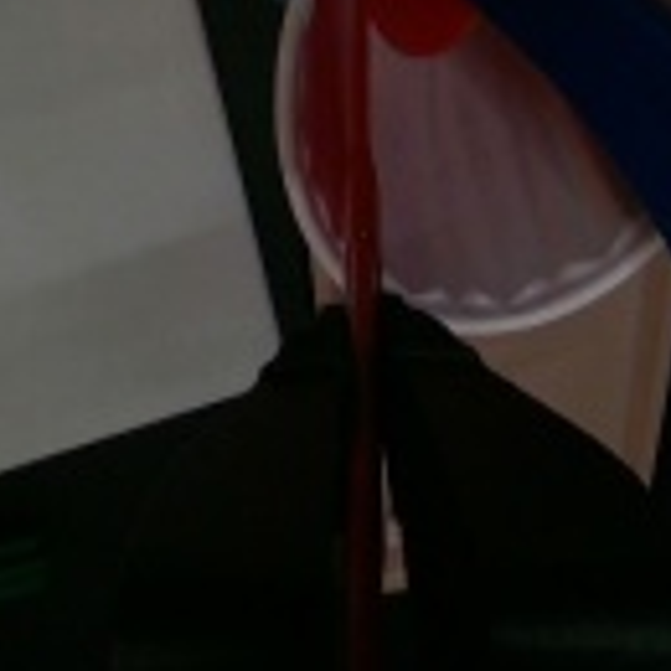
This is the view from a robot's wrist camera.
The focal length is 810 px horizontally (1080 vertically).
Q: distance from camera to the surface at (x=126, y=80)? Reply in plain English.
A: 0.267m, roughly.
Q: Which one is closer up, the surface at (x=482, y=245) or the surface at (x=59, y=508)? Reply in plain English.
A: The surface at (x=482, y=245), it seems.
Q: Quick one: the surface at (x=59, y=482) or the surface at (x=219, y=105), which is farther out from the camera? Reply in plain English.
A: It's the surface at (x=59, y=482).
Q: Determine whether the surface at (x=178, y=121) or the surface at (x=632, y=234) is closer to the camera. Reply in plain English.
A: The surface at (x=632, y=234) is closer to the camera.
